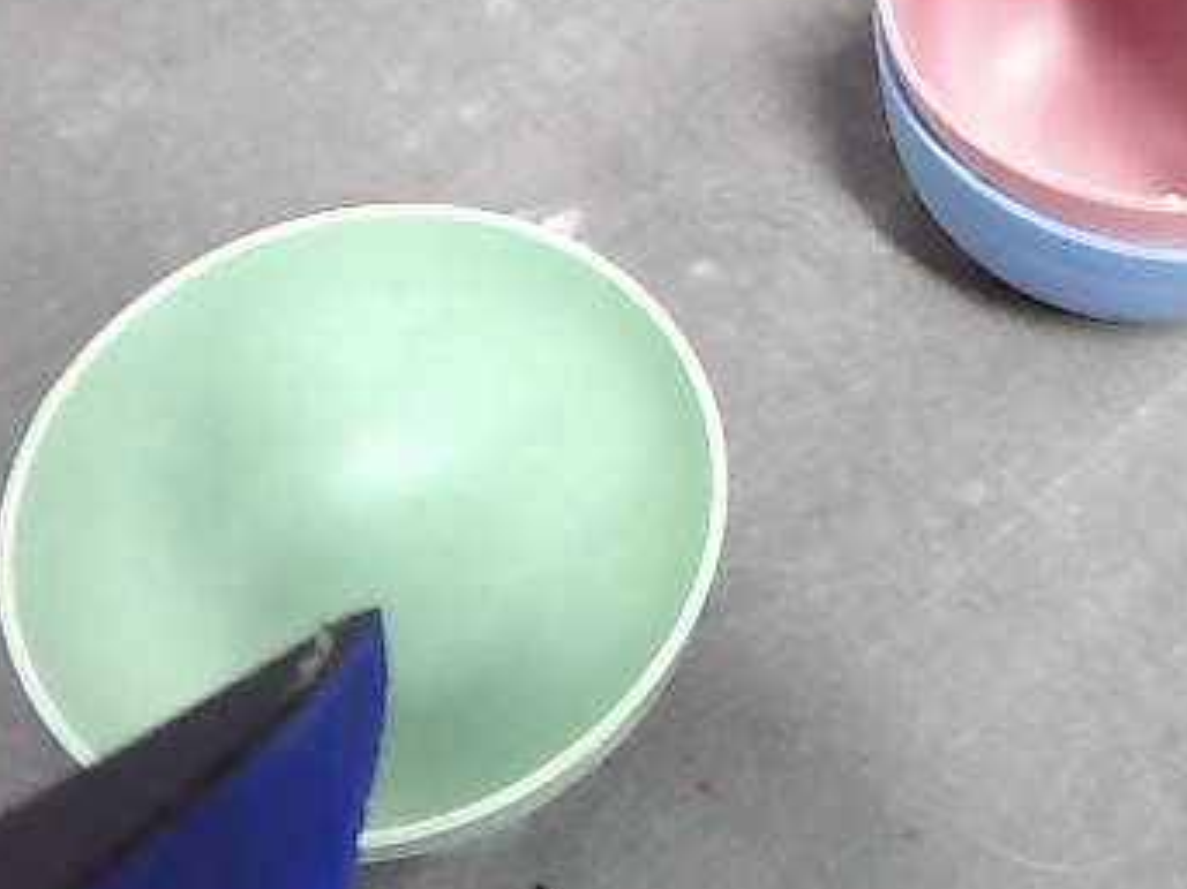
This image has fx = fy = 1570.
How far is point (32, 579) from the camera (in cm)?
32.6
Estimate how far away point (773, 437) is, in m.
0.427
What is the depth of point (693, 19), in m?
0.507
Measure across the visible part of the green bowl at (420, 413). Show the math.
Real span ≈ 14.8 cm
Edge pixels: (41, 403), (690, 622)
Apparent span = sqrt((690 - 41)^2 + (622 - 403)^2) = 685 px
